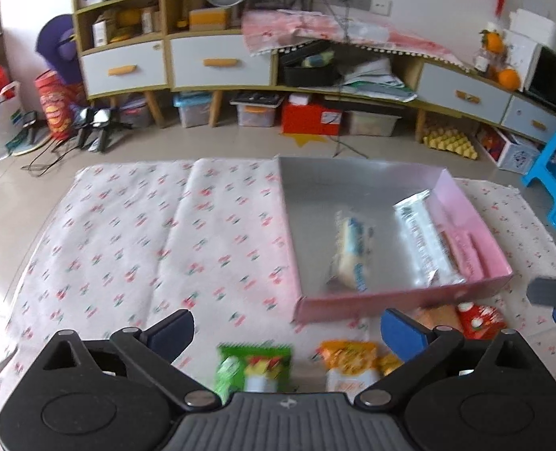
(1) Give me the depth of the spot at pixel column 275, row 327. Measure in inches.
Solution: It's roughly 9.8 inches from the lens.
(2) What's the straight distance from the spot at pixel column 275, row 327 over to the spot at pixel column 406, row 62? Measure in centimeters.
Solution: Looks like 115.2 centimeters.
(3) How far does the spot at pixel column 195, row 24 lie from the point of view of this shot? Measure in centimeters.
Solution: Approximately 82.2 centimeters.
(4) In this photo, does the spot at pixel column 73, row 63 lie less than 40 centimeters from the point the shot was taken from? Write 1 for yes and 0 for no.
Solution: 0
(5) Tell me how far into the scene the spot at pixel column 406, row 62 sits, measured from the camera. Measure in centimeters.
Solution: 97.0 centimeters.
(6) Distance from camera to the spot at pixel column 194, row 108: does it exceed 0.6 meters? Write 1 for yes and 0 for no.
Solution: 1
